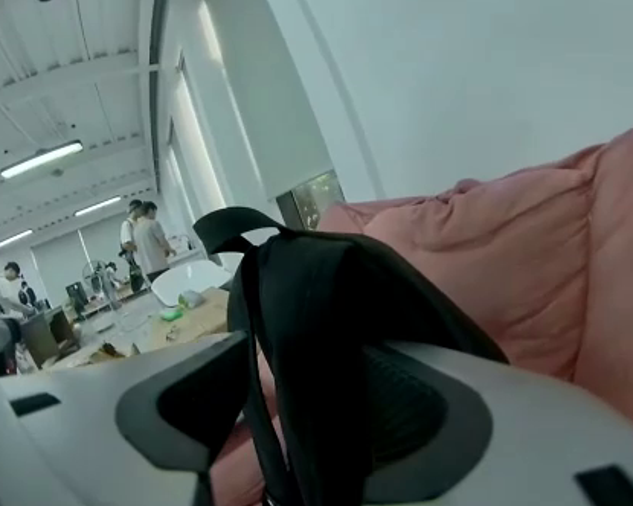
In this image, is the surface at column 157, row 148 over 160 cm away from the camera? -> yes
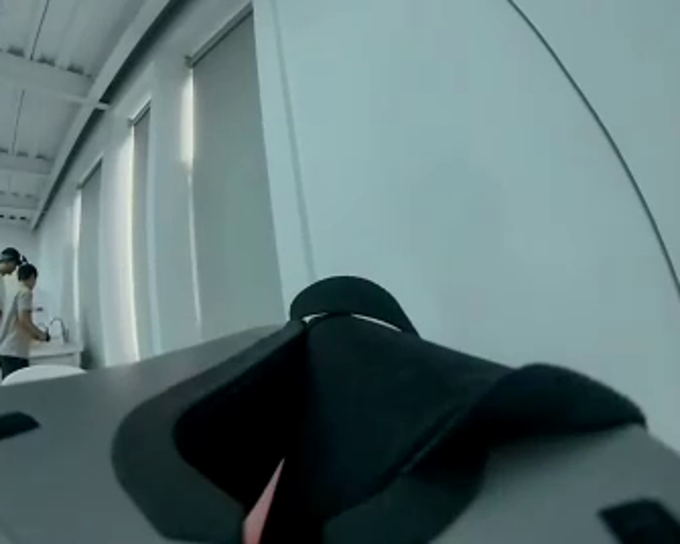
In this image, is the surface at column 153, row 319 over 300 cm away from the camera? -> no
